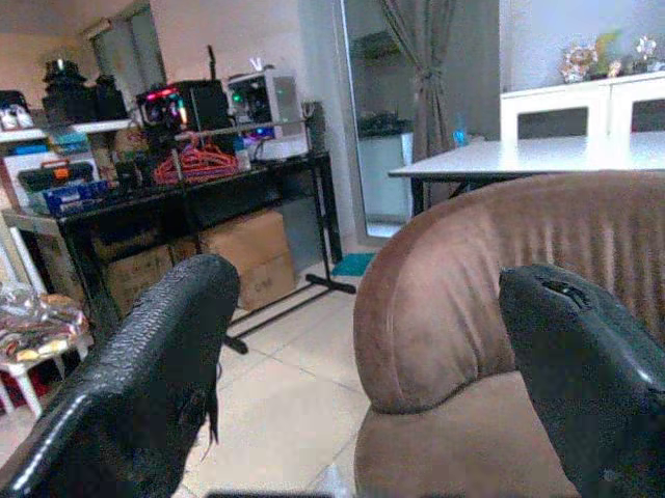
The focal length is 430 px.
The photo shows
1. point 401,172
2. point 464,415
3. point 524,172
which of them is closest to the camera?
point 464,415

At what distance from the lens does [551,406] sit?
7.6cm

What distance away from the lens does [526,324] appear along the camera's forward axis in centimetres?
8.6

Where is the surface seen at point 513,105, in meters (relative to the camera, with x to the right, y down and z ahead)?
(0.673, -0.538, 1.590)

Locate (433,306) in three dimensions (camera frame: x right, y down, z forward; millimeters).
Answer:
(182, 107, 780)

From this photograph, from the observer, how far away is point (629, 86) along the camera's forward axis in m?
1.358

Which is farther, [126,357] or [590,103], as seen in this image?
[590,103]

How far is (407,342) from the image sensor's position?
2.440 ft

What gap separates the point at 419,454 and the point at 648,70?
1.468m

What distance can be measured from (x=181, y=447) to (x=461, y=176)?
44.55 inches

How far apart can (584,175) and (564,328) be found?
944mm

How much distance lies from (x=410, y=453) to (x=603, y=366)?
0.694 m

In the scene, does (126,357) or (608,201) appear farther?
(608,201)

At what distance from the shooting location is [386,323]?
0.744 metres

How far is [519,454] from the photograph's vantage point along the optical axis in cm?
63.0

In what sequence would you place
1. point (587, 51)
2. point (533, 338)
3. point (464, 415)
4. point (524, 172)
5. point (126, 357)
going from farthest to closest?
1. point (587, 51)
2. point (524, 172)
3. point (464, 415)
4. point (533, 338)
5. point (126, 357)

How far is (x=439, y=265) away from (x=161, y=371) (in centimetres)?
77.9

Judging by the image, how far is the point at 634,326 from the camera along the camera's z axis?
0.217ft

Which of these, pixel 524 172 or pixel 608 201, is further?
pixel 524 172

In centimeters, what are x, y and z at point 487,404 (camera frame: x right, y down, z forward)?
(27.6, 28.2, 76.3)

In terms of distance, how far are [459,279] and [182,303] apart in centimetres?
79.2

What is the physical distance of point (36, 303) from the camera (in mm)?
1447

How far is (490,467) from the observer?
0.616 metres
